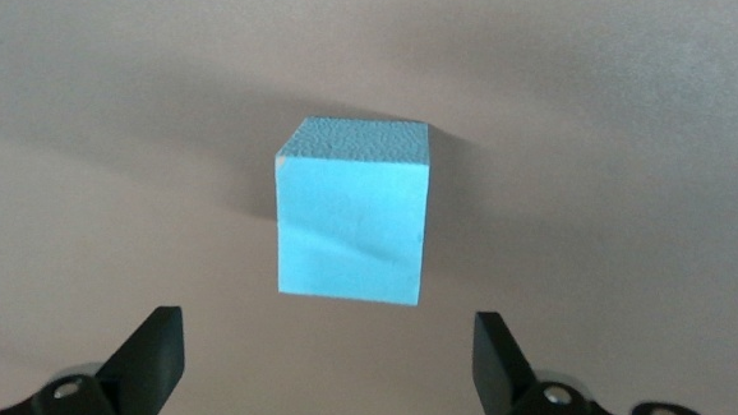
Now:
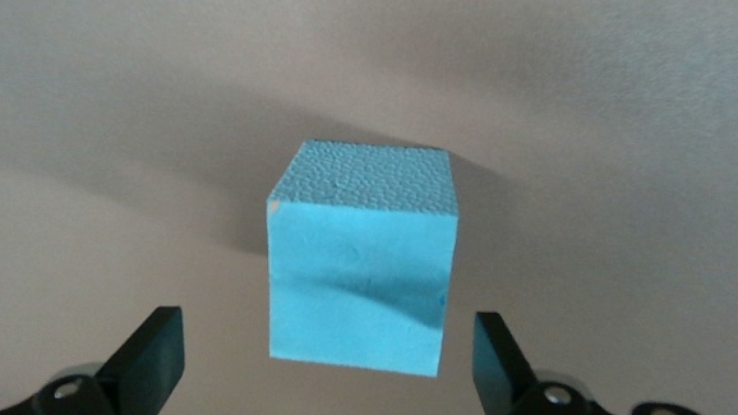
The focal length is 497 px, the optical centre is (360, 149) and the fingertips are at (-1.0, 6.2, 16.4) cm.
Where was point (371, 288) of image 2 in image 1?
[360, 229]
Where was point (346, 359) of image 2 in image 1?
[342, 292]
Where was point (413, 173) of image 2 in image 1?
[396, 138]
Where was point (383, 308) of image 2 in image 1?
[371, 246]
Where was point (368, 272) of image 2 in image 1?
[358, 215]
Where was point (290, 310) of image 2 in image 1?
[295, 250]
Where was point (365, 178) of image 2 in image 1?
[356, 141]
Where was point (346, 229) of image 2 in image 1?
[339, 178]
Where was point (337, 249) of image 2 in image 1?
[333, 196]
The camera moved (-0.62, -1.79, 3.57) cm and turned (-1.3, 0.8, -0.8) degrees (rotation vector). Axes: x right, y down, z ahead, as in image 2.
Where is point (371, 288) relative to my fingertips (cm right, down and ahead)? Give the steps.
Match in image 1: (360, 229)
Lens distortion: small
Without the rotation = (360, 229) rotated by (1.3, -0.8, 0.8) degrees = (352, 217)
Parallax in y = 217 − 288 = -71 px
Pixels from centre = 217 − 149 = 68 px
Depth = (focal length × move down − pixels from centre × move ahead) / parallax = (497 × (-1.79) − 68 × 3.57) / (-71) = (-889.63 − 242.76) / (-71) = -1132.39 / (-71) = 15.9 cm
Right of the camera = (x − centre x) × depth / focal length = (371 − 360) × 15.9 / 497 = 0.4 cm
Down from the camera = (y − centre y) × depth / focal length = (288 − 149) × 15.9 / 497 = 4.4 cm
From the fingertips = (right, down, depth) − fingertips = (0.4, 4.4, 15.9) − (-1.0, 6.2, 16.4) = (1.4, -1.8, -0.5) cm
Is that point where the fingertips would close? maybe
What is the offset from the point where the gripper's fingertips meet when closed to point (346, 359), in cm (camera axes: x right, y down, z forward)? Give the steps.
Match in image 1: (342, 292)
Lens distortion: small
Without the rotation = (342, 292) rotated by (1.3, -0.8, 0.8) degrees = (333, 280)
Parallax in y = 280 − 359 = -79 px
Pixels from centre = 280 − 149 = 131 px
Depth = (focal length × move down − pixels from centre × move ahead) / parallax = (497 × (-1.79) − 131 × 3.57) / (-79) = (-889.63 − 467.67) / (-79) = -1357.3 / (-79) = 17.2 cm
Right of the camera = (x − centre x) × depth / focal length = (346 − 360) × 17.2 / 497 = -0.5 cm
Down from the camera = (y − centre y) × depth / focal length = (359 − 149) × 17.2 / 497 = 7.3 cm
From the fingertips = (right, down, depth) − fingertips = (-0.5, 7.3, 17.2) − (-1.0, 6.2, 16.4) = (0.5, 1.1, 0.8) cm
Is that point where the fingertips would close? maybe
